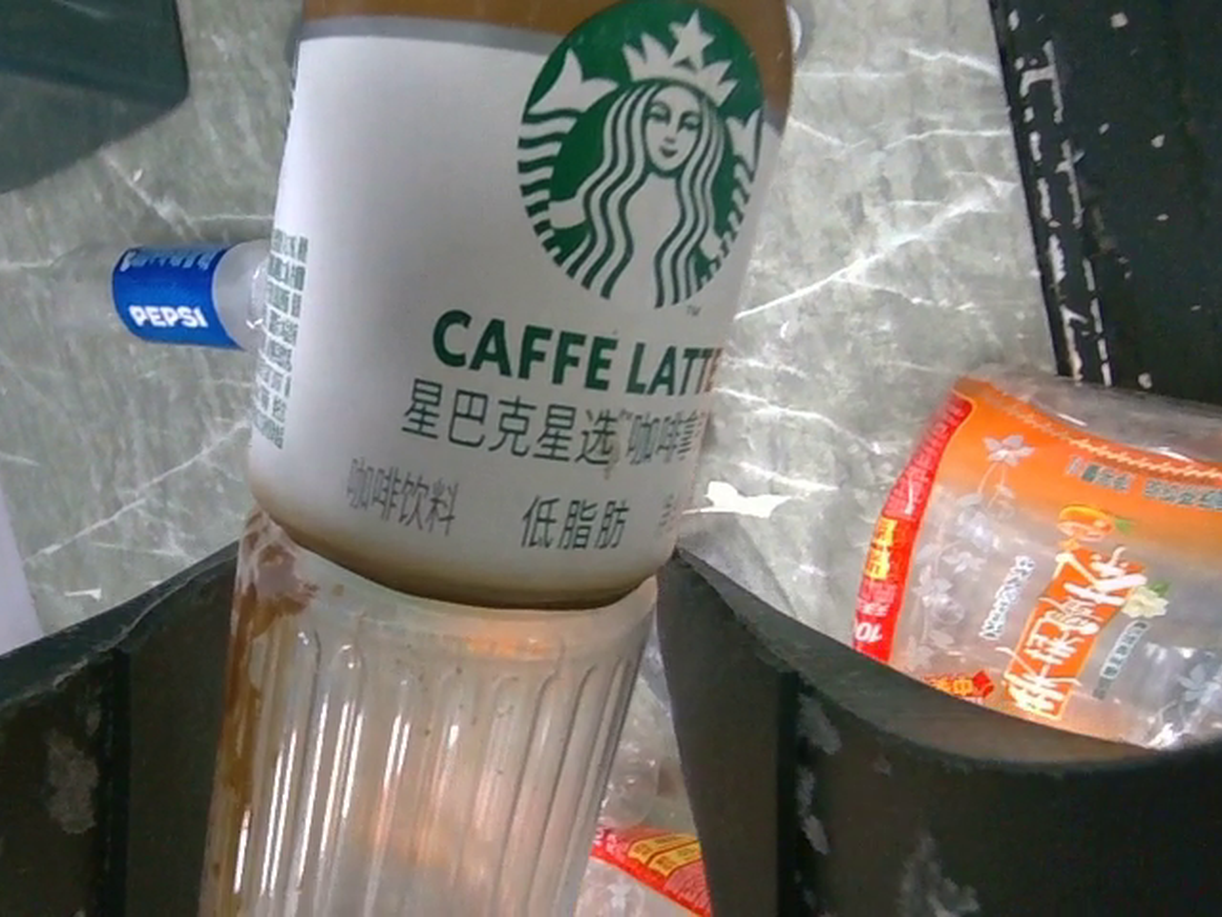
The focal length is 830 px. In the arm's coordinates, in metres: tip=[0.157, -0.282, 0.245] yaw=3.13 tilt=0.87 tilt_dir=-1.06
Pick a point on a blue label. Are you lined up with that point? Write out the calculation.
Blue label: at (161, 276)
Where the gripper would land, going straight down: (765, 429)
Gap right in the picture ~ -0.301 m
Gap up in the picture ~ 0.067 m
Picture right, in the arm's axes = (cos(yaw), sin(yaw)) = (cos(3.13), sin(3.13)) = (-1.000, 0.012)
Picture up, in the arm's axes = (-sin(yaw), cos(yaw)) = (-0.012, -1.000)
Move = gap right * picture right + gap up * picture up = -0.301 * (-1.000, 0.012) + 0.067 * (-0.012, -1.000) = (0.300, -0.071) m
New position = tip + move = (0.157, -0.282) + (0.300, -0.071) = (0.457, -0.353) m
Length of the move = sqrt(0.300**2 + (-0.071)**2) = 0.308 m
Lined up (within 0.02 m)? 0.308 >= 0.02, so no
